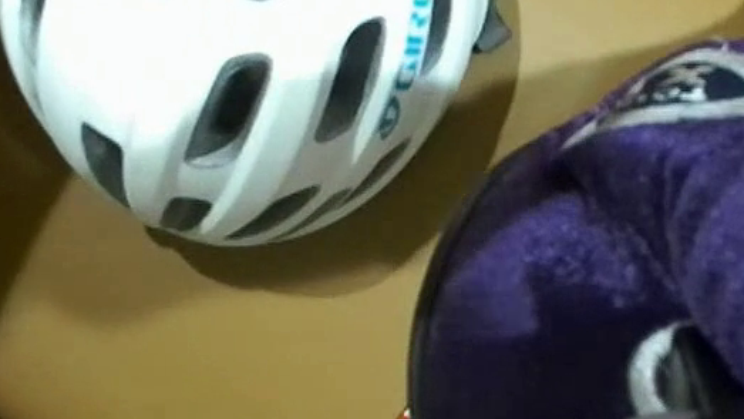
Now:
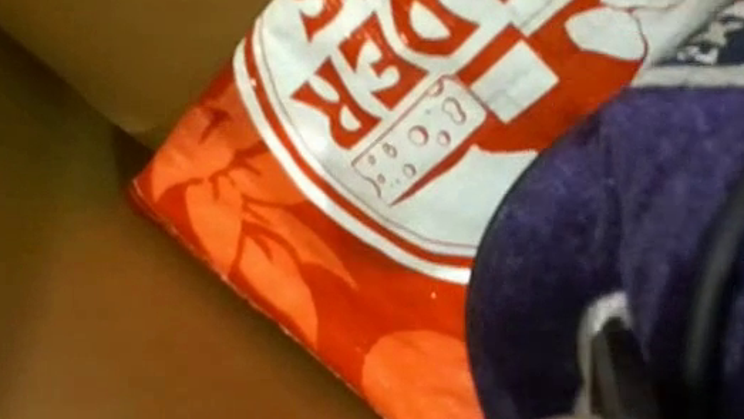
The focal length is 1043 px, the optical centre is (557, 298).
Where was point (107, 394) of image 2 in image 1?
out of view
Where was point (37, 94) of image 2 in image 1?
out of view
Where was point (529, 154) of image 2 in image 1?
out of view
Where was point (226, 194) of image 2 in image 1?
out of view
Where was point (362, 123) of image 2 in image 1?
out of view
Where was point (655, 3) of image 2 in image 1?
out of view
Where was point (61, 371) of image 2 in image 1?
out of view
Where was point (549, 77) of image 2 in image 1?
out of view
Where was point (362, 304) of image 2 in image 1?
out of view
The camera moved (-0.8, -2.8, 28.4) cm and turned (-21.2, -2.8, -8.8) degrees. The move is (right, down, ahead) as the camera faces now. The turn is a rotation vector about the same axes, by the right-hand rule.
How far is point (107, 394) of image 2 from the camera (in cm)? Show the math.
Match in image 1: out of view, so can't triangulate
Estimated depth ≈ 29.0 cm
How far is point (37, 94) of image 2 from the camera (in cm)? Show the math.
Match in image 1: out of view, so can't triangulate
Estimated depth ≈ 33.8 cm
